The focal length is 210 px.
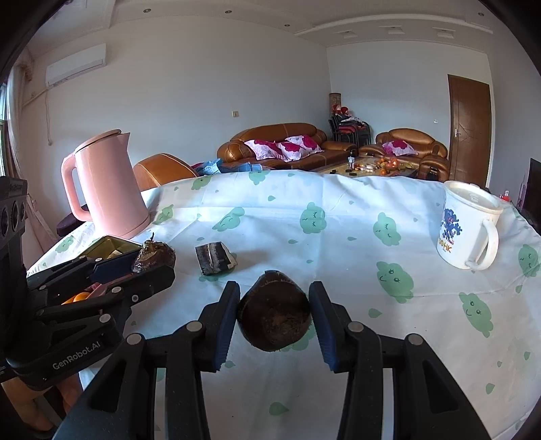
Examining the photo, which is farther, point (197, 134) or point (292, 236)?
point (197, 134)

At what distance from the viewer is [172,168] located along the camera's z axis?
1246mm

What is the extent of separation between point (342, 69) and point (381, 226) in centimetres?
472.4

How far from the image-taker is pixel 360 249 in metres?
0.259

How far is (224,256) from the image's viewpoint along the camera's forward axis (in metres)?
0.237

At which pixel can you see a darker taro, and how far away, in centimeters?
(274,312), 10.2 centimeters

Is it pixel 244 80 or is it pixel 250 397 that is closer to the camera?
pixel 250 397

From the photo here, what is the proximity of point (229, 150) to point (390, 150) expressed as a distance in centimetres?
241.5

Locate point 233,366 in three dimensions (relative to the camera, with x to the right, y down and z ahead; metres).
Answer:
(-0.033, 0.109, 0.143)

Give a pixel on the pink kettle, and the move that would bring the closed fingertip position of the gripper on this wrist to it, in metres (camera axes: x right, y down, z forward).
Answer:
(108, 186), offset (-0.325, -0.128, 0.176)

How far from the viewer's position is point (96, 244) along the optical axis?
10.52 inches

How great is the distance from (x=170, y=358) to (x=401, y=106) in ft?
14.411

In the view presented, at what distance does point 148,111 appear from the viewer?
1808 mm

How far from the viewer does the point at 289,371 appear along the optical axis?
0.137 meters

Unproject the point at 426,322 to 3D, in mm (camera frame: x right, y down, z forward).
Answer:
(147, 85, 146)

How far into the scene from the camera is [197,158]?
2.469m

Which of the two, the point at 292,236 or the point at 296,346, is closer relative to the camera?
the point at 296,346

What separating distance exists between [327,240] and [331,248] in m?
0.020

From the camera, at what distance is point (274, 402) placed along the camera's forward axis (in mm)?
114
